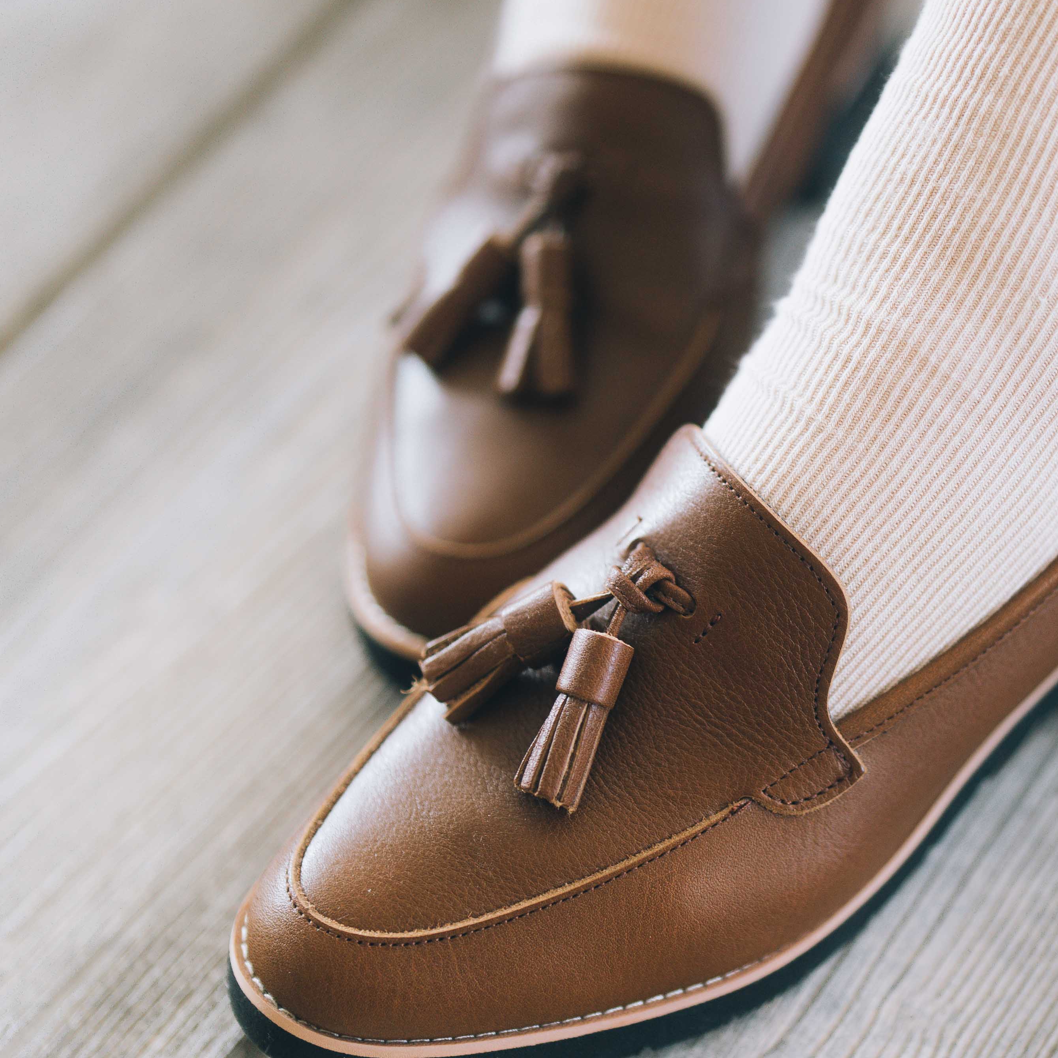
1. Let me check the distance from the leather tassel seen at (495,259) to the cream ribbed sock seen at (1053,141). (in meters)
0.140 m
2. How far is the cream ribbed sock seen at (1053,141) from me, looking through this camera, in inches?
17.2 in
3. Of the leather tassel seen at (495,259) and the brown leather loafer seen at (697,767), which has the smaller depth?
the brown leather loafer
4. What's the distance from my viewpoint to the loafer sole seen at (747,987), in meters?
0.449 m
